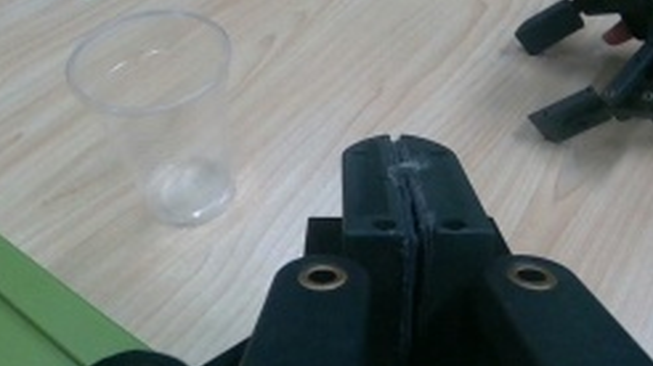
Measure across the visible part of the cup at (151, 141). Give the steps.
Physical span: about 10.1 cm
Edges: (147, 14), (154, 216)
Span in pixels = sqrt((154 - 147)^2 + (216 - 14)^2) = 202 px
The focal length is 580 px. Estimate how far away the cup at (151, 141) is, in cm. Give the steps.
Depth = focal length * physical span / span in pixels = 580 * 10.1 / 202 = 29.0 cm
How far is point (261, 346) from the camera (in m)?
0.062
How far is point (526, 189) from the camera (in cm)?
32.3
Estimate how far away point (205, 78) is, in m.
0.292
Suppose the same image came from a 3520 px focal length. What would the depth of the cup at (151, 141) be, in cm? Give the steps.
Depth = focal length * physical span / span in pixels = 3520 * 10.1 / 202 = 176.0 cm
